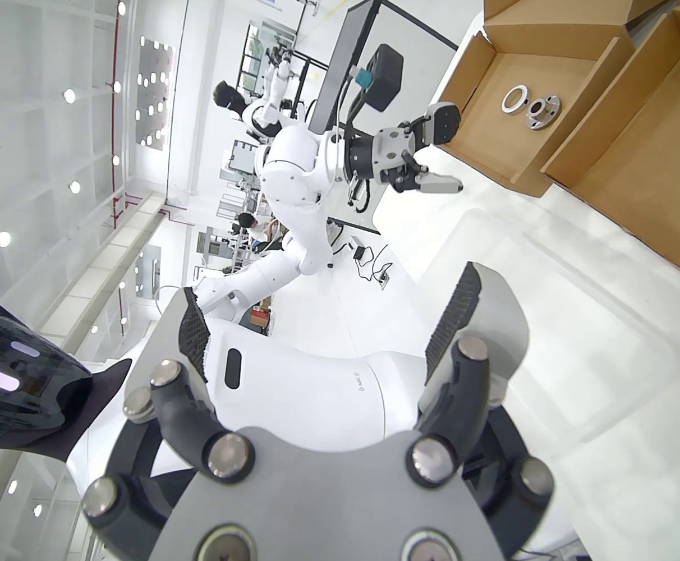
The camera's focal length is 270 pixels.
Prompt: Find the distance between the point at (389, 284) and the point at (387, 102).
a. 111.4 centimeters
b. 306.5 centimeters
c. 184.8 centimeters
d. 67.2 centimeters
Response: c

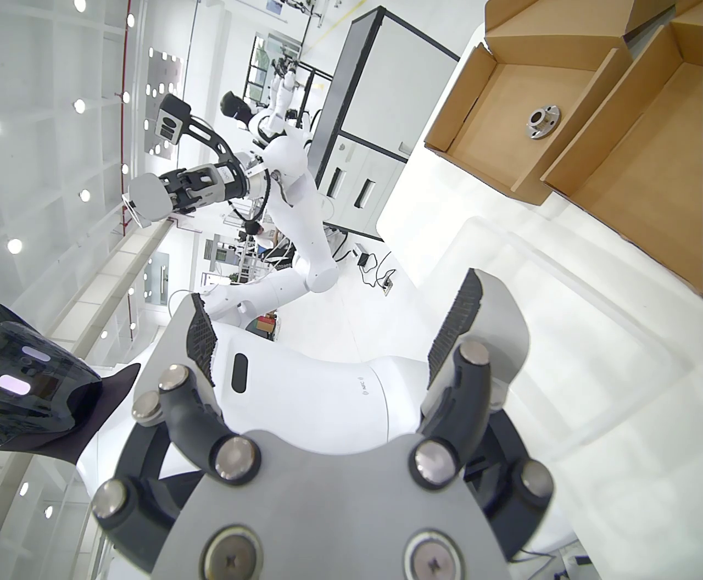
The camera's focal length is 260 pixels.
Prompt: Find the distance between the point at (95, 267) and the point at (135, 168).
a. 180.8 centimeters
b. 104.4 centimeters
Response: a

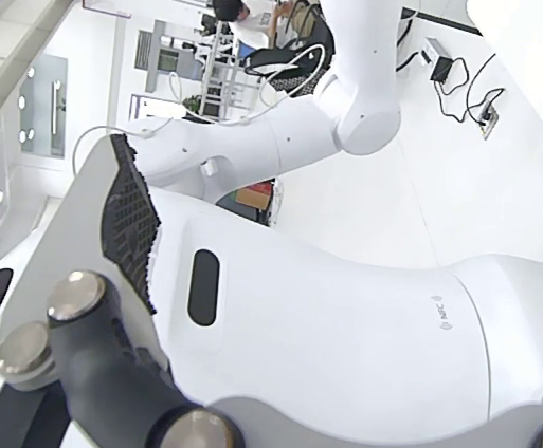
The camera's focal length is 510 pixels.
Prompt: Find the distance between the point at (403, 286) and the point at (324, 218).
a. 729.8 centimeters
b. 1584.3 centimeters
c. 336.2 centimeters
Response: c

